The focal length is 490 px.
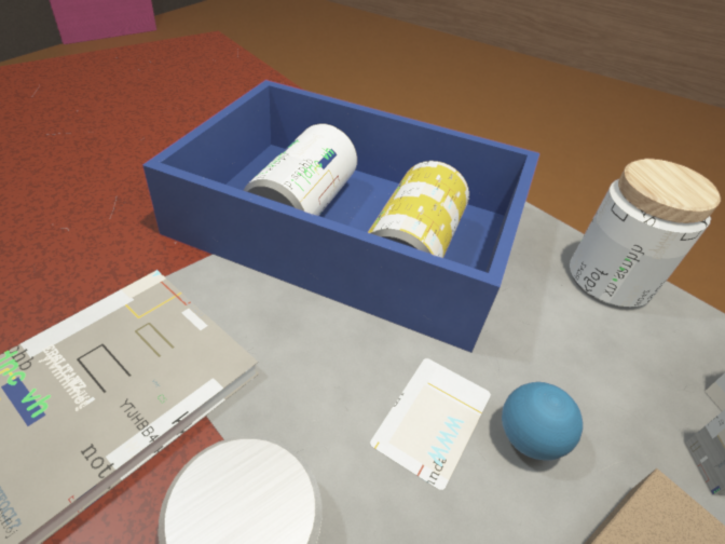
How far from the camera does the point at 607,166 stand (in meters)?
2.36

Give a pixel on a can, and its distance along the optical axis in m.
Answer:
[308,171], 0.432 m

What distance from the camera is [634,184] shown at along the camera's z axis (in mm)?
382

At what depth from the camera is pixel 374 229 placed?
1.282 ft

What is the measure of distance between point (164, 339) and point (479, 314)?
0.23 meters

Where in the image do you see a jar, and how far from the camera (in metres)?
(642, 231), 0.384 metres

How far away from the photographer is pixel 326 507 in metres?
0.29

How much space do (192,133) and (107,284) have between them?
0.508 feet

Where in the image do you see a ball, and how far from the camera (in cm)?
[542,421], 30.0 cm

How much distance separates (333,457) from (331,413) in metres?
0.03

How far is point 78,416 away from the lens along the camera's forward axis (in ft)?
0.98

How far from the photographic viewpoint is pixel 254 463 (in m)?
0.27

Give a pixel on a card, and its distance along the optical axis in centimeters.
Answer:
[432,423], 33.8 centimeters

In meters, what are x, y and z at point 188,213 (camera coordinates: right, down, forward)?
(-0.150, -0.051, 0.414)

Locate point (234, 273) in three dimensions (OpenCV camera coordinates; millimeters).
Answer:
(-112, 1, 423)

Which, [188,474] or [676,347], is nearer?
[188,474]

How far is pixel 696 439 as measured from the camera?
13.35 inches

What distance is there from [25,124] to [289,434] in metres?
0.51

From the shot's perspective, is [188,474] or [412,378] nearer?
[188,474]

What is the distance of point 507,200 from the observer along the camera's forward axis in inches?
19.90

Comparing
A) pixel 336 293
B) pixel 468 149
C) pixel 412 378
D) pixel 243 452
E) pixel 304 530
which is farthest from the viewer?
pixel 468 149
